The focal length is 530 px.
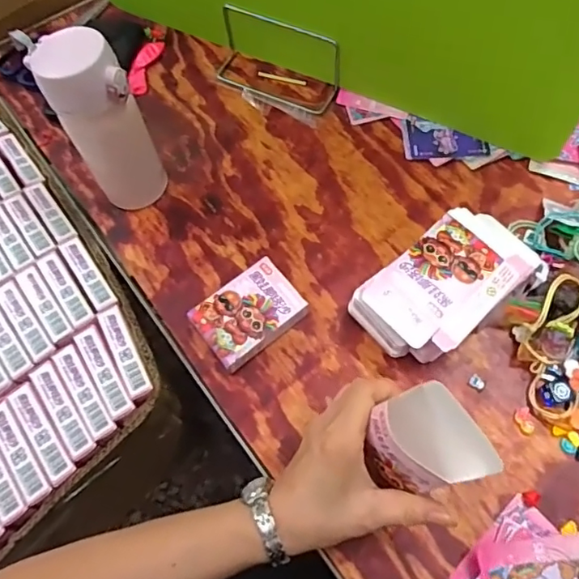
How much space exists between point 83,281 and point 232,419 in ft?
0.645

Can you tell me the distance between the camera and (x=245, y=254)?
54.3 centimetres

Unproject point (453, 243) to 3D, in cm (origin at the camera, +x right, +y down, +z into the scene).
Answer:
(14.7, -4.3, 46.9)

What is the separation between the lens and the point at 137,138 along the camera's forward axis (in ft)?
1.640

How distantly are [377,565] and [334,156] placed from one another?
1.278 ft

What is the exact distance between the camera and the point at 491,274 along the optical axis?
45.8cm

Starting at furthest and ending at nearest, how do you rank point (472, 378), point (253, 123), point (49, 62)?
point (253, 123)
point (472, 378)
point (49, 62)

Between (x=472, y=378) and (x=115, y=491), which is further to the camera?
(x=115, y=491)

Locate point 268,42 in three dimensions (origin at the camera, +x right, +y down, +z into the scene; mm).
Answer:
(-26, -305, 624)

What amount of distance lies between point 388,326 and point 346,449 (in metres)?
0.121

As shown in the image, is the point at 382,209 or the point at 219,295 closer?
the point at 219,295

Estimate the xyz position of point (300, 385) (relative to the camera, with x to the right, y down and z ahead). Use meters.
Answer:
(0.011, 0.084, 0.488)

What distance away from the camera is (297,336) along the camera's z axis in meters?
0.506

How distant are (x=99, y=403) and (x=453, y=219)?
0.354 meters

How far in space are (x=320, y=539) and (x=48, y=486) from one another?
0.235 meters

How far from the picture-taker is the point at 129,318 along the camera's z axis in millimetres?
511

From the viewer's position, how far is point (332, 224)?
21.66 inches

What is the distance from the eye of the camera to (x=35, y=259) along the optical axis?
53.9 centimetres

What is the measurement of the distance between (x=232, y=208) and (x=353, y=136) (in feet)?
0.536

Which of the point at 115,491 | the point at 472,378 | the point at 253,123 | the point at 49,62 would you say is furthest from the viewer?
the point at 253,123

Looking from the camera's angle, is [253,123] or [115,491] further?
[253,123]

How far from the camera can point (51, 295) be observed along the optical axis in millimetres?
523

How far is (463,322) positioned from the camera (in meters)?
0.445
